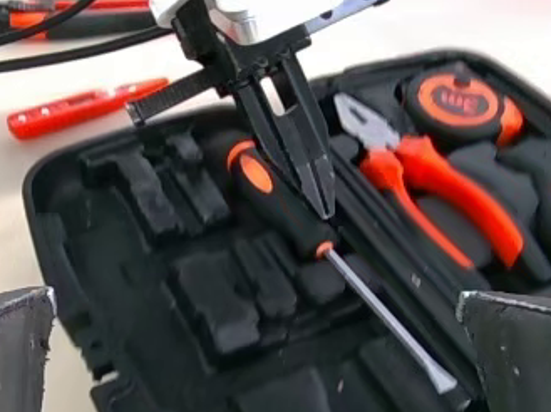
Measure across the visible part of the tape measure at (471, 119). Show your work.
Actual size ≈ 6.3 cm
Edges: (415, 78), (504, 143)
Size in pixels = √((504 - 415)² + (143 - 78)²) = 110 px
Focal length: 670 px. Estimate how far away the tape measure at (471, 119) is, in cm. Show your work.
Distance = focal length × actual size / size in pixels = 670 × 6.3 / 110 = 38.4 cm
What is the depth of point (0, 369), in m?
0.077
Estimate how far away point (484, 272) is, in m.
0.306
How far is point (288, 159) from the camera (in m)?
0.305
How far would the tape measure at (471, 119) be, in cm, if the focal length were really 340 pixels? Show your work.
Distance = focal length × actual size / size in pixels = 340 × 6.3 / 110 = 19.5 cm
